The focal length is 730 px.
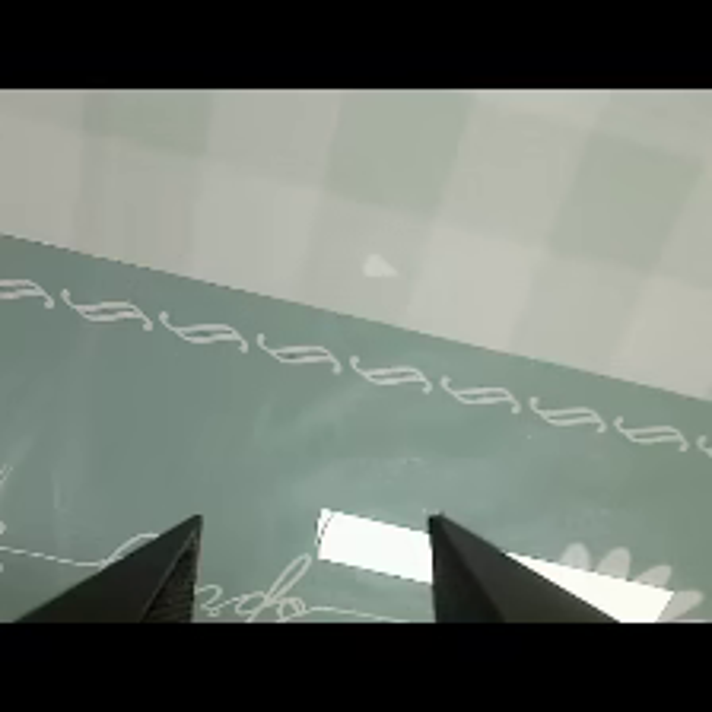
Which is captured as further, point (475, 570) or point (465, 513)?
point (465, 513)

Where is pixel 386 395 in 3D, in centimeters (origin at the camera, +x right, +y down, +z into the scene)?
(2.9, 0.0, 27.5)

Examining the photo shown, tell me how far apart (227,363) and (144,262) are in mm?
47

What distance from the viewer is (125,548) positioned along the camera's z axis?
0.303 metres

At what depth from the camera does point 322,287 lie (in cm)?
25.6

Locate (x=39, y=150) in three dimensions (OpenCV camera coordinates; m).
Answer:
(-0.087, -0.079, 0.236)

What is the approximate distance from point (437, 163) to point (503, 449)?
0.114 meters

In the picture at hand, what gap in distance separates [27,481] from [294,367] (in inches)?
4.59

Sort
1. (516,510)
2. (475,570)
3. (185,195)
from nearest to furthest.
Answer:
(475,570), (185,195), (516,510)

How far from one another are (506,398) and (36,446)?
18.1 centimetres

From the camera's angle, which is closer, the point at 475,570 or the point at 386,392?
the point at 475,570

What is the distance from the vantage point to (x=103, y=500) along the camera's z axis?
0.962 feet

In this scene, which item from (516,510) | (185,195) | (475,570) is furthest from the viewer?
(516,510)

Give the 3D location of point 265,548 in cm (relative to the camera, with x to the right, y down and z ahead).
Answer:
(-1.8, 6.3, 30.5)

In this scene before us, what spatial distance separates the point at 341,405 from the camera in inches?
10.90

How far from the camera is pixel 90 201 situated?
9.57 inches

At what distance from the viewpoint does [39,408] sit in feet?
0.905

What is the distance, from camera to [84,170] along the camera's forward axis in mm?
238

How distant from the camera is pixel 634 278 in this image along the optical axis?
0.836 ft

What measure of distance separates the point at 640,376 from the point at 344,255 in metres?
0.120

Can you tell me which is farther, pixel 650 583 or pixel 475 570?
pixel 650 583

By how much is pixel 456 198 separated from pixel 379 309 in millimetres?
46

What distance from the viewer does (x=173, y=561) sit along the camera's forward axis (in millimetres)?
165
